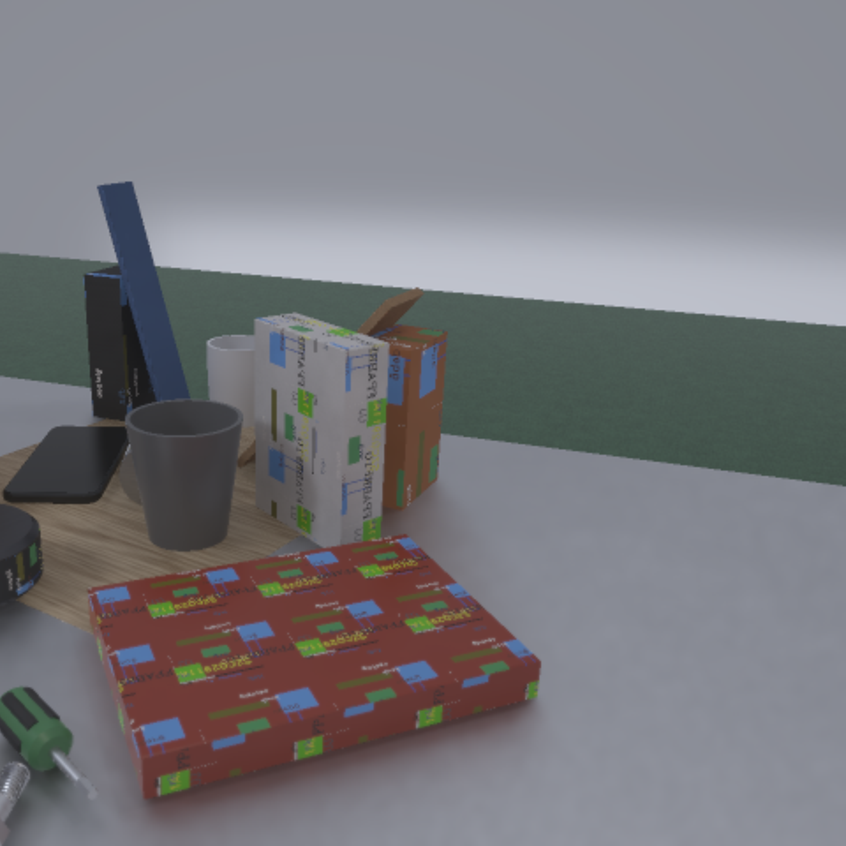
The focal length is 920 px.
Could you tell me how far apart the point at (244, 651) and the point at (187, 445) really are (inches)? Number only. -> 6
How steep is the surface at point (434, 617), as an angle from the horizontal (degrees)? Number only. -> 0
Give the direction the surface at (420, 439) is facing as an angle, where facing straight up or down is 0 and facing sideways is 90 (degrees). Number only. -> 90
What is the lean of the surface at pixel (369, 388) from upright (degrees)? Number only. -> 0
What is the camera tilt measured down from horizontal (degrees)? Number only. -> 19
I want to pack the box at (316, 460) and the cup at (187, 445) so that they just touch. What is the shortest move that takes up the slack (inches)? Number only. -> 1
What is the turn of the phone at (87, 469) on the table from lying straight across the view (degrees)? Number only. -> 83
